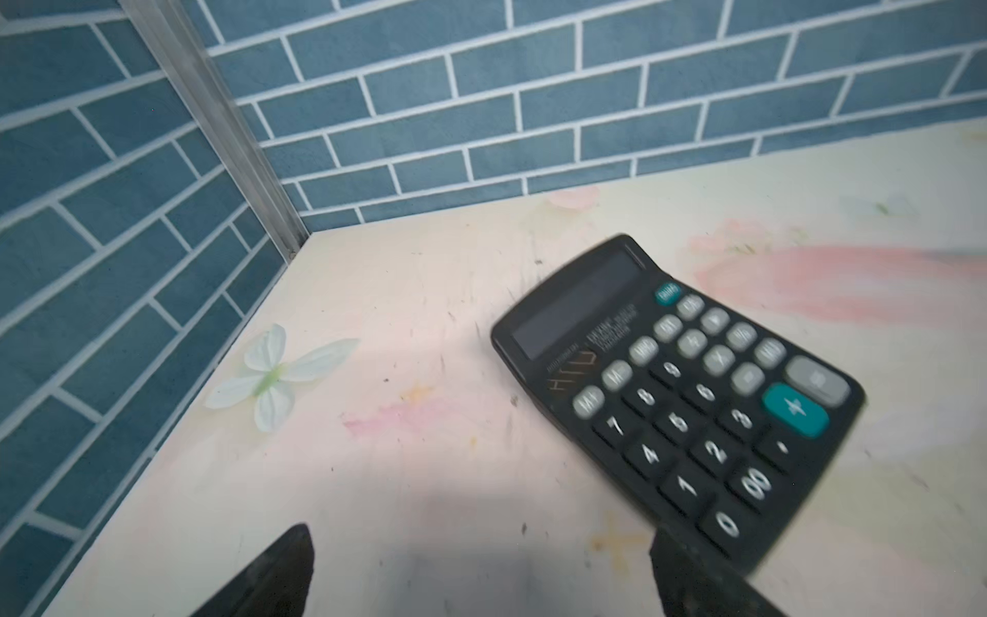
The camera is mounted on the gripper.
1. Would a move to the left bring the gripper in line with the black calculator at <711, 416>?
No.
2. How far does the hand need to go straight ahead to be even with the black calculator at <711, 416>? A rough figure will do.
0.06 meters ahead.
